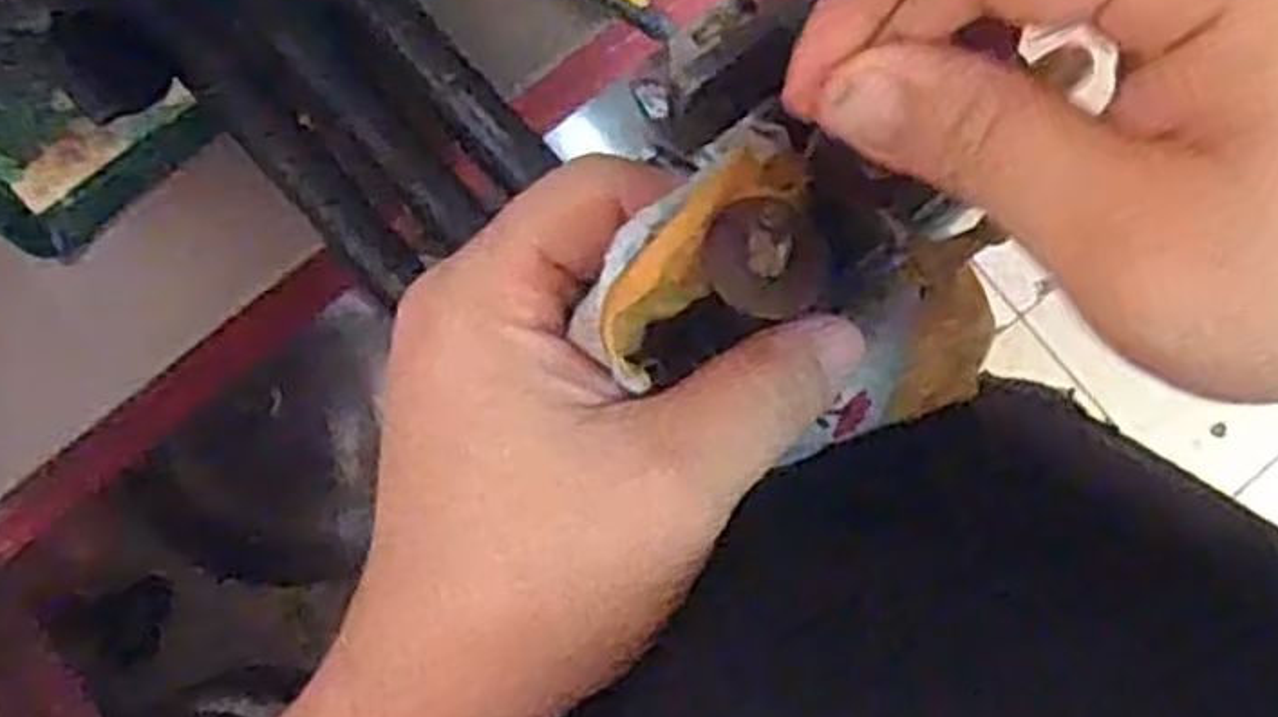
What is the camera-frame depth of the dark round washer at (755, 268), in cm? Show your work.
Opposite edges: (699, 260), (827, 260)
True size parallel to the image plane ≈ 2.8 cm
Apparent size = 827 - 699 = 128 px
Focal length ≈ 1230 px
Depth = focal length × true size / apparent size = 1230 × 2.8 / 128 = 26.9 cm
